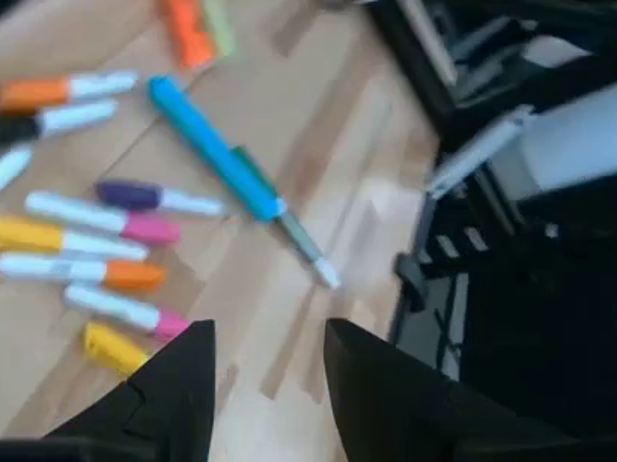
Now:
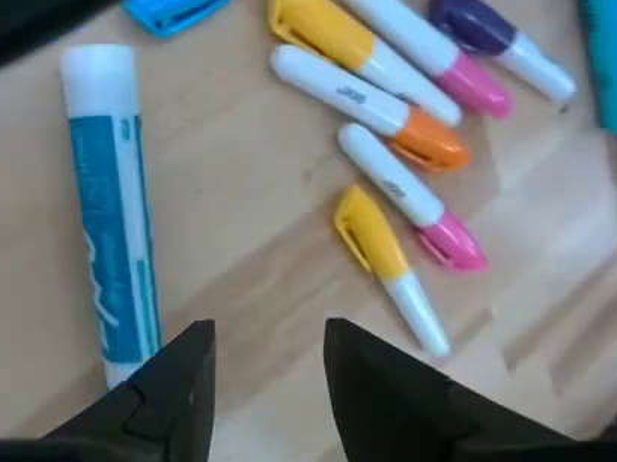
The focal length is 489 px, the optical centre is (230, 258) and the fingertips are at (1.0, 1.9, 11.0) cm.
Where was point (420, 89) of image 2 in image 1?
[109, 247]
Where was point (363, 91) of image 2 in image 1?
[68, 262]
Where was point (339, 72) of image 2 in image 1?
[45, 259]
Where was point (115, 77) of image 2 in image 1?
out of view
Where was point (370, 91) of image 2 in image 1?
[73, 261]
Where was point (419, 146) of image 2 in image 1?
[124, 281]
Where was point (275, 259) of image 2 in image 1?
[49, 396]
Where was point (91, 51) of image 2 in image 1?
out of view
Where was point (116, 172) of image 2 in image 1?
out of view
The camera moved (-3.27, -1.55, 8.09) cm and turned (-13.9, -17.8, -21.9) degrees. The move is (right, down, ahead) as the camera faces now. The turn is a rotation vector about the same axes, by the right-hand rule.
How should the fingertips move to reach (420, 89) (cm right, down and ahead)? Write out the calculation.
Same point in image 1: (109, 247)
Lens distortion: small
With the camera's turn undone = (109, 247) rotated by (13.9, 17.8, 21.9) degrees = (295, 112)
Shift in x = 295 − 420 = -125 px
Pixels from centre = 295 − 230 = 65 px
Depth = (focal length × move right − pixels from centre × move ahead) / shift = (489 × (-3.27) − 65 × 8.09) / (-125) = (-1599.03 − 525.85) / (-125) = -2124.88 / (-125) = 17.0 cm
Right of the camera = (x − centre x) × depth / focal length = (420 − 230) × 17.0 / 489 = 6.6 cm
Down from the camera = (y − centre y) × depth / focal length = (89 − 258) × 17.0 / 489 = -5.9 cm
Offset = (right, down, depth) − fingertips = (6.6, -5.9, 17.0) − (1.0, 1.9, 11.0) = (5.6, -7.8, 6.0) cm
Would closing now pinch that exact spot? no
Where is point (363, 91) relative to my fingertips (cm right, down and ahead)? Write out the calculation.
Same point in image 1: (68, 262)
Lens distortion: small
With the camera's turn undone = (68, 262) rotated by (13.9, 17.8, 21.9) degrees = (252, 114)
Shift in x = 252 − 363 = -111 px
Pixels from centre = 252 − 230 = 22 px
Depth = (focal length × move right − pixels from centre × move ahead) / shift = (489 × (-3.27) − 22 × 8.09) / (-111) = (-1599.03 − 177.98) / (-111) = -1777.01 / (-111) = 16.0 cm
Right of the camera = (x − centre x) × depth / focal length = (363 − 230) × 16.0 / 489 = 4.4 cm
Down from the camera = (y − centre y) × depth / focal length = (91 − 258) × 16.0 / 489 = -5.5 cm
Offset = (right, down, depth) − fingertips = (4.4, -5.5, 16.0) − (1.0, 1.9, 11.0) = (3.4, -7.4, 5.0) cm
Would closing now pinch that exact spot? no
